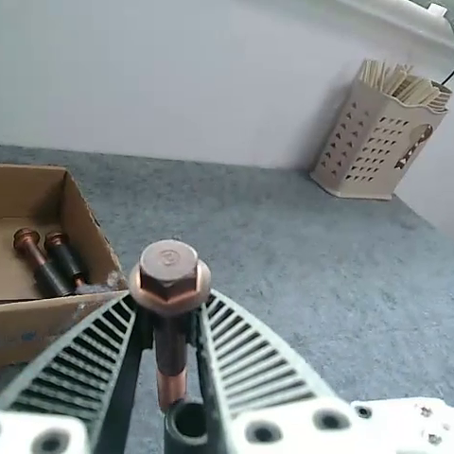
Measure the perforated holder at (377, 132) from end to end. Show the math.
Real size ≈ 15.2 cm
Endpoints: (352, 197), (398, 101)
Apparent size = √((398 − 352)² + (197 − 101)²) = 106 px
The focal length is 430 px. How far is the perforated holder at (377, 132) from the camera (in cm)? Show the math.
Distance = focal length × real size ÷ apparent size = 430 × 15.2 ÷ 106 = 61.7 cm
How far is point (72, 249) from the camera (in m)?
0.336
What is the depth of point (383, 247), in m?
0.555
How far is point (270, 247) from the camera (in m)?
0.464
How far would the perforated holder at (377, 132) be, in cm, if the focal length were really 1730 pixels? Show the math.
Distance = focal length × real size ÷ apparent size = 1730 × 15.2 ÷ 106 = 248.1 cm
